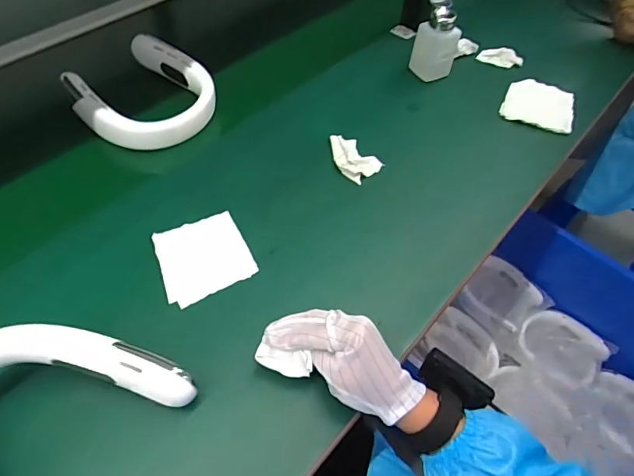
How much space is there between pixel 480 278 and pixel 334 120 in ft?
2.168

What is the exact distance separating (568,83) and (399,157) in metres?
0.362

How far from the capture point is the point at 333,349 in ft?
1.293

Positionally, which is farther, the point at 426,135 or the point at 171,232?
the point at 426,135

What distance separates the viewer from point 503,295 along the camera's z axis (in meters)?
1.169

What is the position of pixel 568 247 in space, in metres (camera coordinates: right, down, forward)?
(0.629, 0.024, 1.113)

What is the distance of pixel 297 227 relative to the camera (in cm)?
54.9

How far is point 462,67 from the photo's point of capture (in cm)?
76.7

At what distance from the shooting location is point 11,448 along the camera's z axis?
0.393 m

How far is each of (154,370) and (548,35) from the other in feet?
2.963

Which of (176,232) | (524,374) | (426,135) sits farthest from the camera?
(524,374)

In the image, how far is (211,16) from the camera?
1.391m

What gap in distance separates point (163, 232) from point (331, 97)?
341mm

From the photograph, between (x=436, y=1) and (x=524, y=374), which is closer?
(x=436, y=1)

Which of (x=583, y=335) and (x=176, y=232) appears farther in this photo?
(x=583, y=335)

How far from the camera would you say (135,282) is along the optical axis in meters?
0.499

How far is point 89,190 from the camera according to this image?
564mm

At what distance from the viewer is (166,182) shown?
58.4 cm

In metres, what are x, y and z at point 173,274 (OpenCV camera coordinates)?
(-0.162, 0.041, 0.503)

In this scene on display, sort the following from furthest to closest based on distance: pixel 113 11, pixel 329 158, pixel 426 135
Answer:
pixel 113 11 → pixel 426 135 → pixel 329 158

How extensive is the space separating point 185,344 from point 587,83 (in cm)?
75.7

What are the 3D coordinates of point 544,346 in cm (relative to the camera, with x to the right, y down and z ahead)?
(56.9, 27.2, 111.4)

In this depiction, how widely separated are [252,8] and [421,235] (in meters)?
1.152
